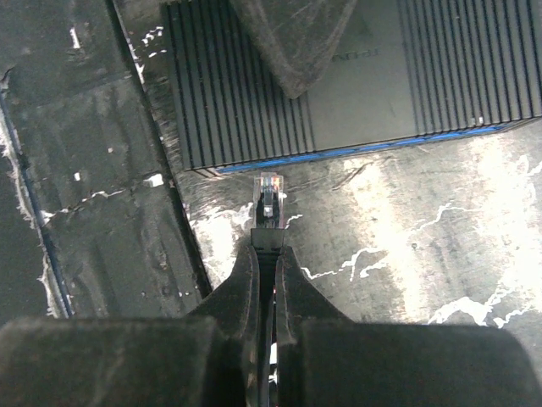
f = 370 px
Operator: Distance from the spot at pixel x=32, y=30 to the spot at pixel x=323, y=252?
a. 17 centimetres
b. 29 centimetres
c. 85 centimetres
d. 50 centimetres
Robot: a
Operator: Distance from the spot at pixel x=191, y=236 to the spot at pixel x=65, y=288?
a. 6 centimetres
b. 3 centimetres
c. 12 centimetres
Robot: a
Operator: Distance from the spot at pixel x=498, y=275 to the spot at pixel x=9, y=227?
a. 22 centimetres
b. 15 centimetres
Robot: a
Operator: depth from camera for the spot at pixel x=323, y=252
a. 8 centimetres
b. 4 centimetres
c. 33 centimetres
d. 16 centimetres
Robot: d
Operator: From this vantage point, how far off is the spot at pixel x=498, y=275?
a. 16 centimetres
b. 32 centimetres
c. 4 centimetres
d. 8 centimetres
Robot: a
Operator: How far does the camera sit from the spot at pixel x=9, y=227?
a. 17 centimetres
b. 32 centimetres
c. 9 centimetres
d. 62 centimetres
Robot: a
